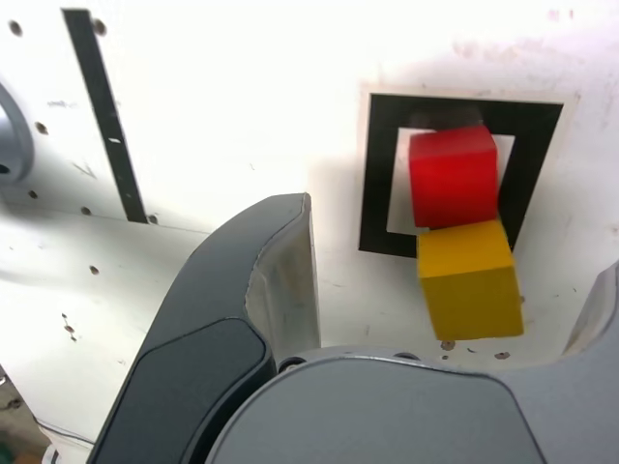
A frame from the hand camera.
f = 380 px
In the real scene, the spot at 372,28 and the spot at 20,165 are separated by 28.0 centimetres, point to point.
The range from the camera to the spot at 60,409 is 53.4 centimetres.
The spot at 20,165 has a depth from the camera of 29.1 centimetres.
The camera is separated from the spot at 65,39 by 23.8 centimetres.
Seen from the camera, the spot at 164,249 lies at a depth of 31.4 centimetres.
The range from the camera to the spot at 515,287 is 16.3 centimetres.
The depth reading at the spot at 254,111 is 23.2 centimetres.
